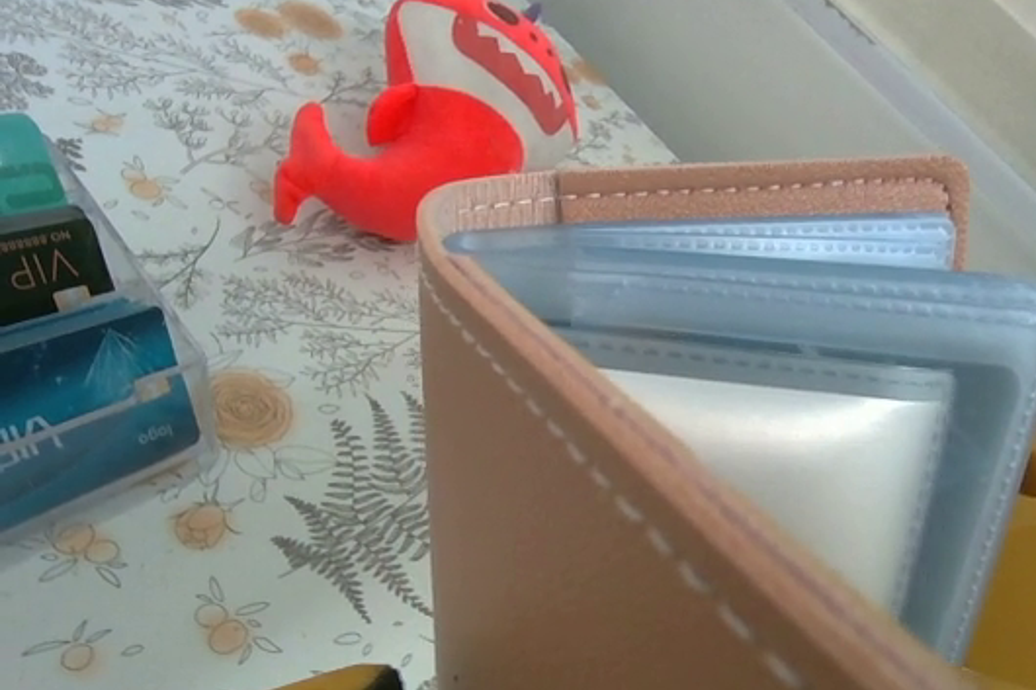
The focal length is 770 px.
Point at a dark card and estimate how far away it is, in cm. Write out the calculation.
Position in the image: (53, 270)
Edges: (33, 213), (59, 311)
Apparent size = √((59 - 33)² + (311 - 213)²) = 101 px
Actual size ≈ 3.3 cm
Depth = focal length · actual size / apparent size = 770 · 3.3 / 101 = 25.2 cm
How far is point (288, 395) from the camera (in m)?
0.34
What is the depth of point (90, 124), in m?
0.37
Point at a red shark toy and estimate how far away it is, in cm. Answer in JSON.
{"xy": [475, 104], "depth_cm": 41.9}
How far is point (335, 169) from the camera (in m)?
0.38
